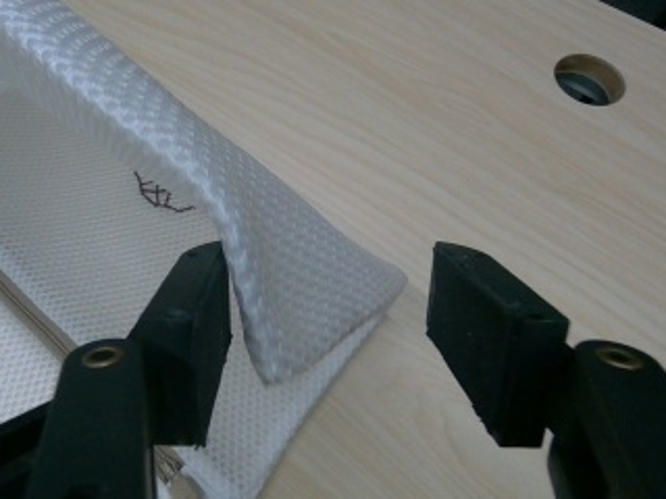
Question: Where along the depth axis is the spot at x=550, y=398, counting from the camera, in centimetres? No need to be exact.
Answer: 8 cm.

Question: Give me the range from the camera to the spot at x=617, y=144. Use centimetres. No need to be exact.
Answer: It's roughly 32 cm from the lens.

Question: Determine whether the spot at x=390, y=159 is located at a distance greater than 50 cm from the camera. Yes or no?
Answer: No

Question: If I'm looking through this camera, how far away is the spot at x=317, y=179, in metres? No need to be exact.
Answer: 0.28 m.

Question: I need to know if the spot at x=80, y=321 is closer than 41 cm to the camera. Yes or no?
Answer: Yes

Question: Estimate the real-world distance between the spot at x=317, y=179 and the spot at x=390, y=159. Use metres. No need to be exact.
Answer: Looks like 0.05 m.

